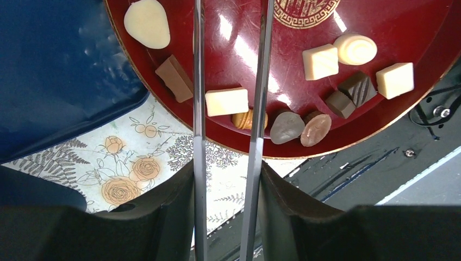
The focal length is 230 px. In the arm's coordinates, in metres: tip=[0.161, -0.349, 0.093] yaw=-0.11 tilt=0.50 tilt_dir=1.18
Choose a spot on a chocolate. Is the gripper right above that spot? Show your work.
Chocolate: pixel (170, 72)
Going straight down, the gripper lands at: (217, 122)
Offset right in the picture ≈ -0.037 m
Offset up in the picture ≈ 0.049 m
Picture right, in the arm's axes = (cos(yaw), sin(yaw)) = (cos(-0.11), sin(-0.11)) = (0.994, -0.110)
Picture up, in the arm's axes = (-sin(yaw), cos(yaw)) = (0.110, 0.994)
Move = offset right × picture right + offset up × picture up = -0.037 × (0.994, -0.110) + 0.049 × (0.110, 0.994) = (-0.031, 0.053) m
New position = tip + move = (0.161, -0.349) + (-0.031, 0.053) = (0.130, -0.296) m
Distance to move = √((-0.031)² + 0.053²) = 0.061 m
Lined up (within 0.02 m)? 0.061 ≥ 0.02, so no
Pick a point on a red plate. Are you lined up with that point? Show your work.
Red plate: pixel (412, 26)
Going straight down, the gripper lands at: (217, 122)
Offset right in the picture ≈ 0.182 m
Offset up in the picture ≈ 0.083 m
Picture right, in the arm's axes = (cos(yaw), sin(yaw)) = (cos(-0.11), sin(-0.11)) = (0.994, -0.110)
Picture up, in the arm's axes = (-sin(yaw), cos(yaw)) = (0.110, 0.994)
Move = offset right × picture right + offset up × picture up = 0.182 × (0.994, -0.110) + 0.083 × (0.110, 0.994) = (0.190, 0.062) m
New position = tip + move = (0.161, -0.349) + (0.190, 0.062) = (0.351, -0.287) m
Distance to move = √(0.190² + 0.062²) = 0.200 m
Lined up (within 0.02 m)? 0.200 ≥ 0.02, so no
